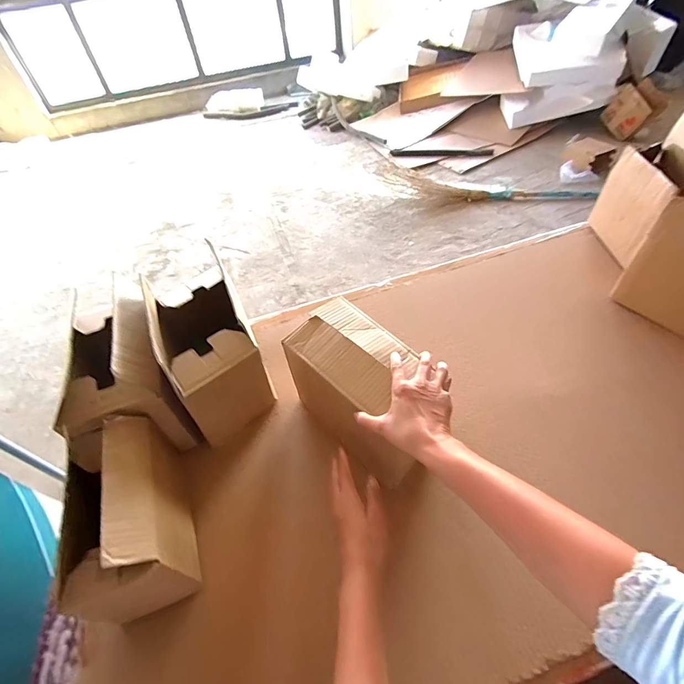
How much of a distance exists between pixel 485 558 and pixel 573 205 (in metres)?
2.462

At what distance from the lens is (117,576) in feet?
1.321

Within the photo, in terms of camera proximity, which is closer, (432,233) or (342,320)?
(342,320)

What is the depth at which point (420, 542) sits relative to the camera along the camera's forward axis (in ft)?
1.673

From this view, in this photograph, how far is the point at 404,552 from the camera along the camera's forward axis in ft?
1.651

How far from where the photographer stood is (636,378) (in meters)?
0.676

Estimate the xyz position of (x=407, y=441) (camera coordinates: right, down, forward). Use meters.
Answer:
(0.073, 0.111, 0.417)

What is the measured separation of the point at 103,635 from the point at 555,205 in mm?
2737

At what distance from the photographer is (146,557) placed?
0.392 m

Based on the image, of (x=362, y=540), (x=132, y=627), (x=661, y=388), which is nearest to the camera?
(x=362, y=540)

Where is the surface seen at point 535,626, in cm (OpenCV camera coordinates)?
(22.8, 33.6, 44.0)

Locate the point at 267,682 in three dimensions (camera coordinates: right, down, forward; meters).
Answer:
(-0.091, 0.417, 0.458)

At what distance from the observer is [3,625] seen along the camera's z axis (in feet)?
2.176

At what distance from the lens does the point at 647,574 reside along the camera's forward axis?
0.846ft

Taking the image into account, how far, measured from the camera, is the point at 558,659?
1.368 feet

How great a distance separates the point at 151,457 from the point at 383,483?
12.42 inches

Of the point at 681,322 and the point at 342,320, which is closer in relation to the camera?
the point at 342,320

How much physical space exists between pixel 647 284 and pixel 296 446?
69.5cm

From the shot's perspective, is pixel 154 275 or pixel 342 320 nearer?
pixel 342 320

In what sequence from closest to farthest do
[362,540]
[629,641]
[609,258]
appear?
[629,641]
[362,540]
[609,258]

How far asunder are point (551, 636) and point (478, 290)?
0.604 metres

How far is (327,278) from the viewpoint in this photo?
204.9 cm

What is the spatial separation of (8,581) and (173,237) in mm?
2110
